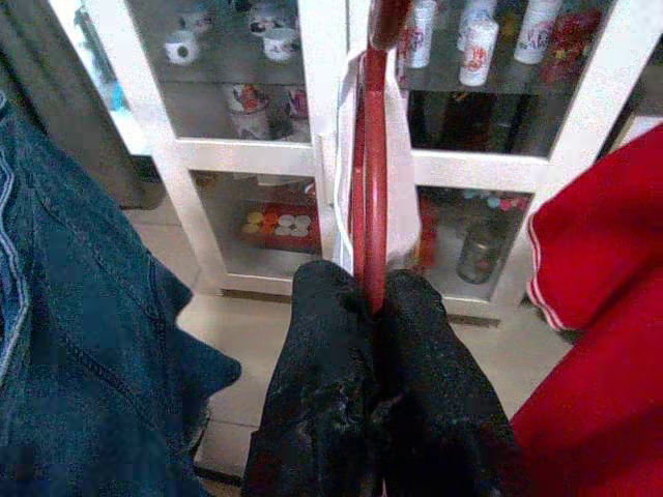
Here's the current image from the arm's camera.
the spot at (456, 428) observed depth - 5.6 cm
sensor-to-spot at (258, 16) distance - 68.6 cm
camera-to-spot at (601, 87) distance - 53.6 cm
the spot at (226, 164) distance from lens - 74.8 cm
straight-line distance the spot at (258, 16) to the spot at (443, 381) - 75.1 cm
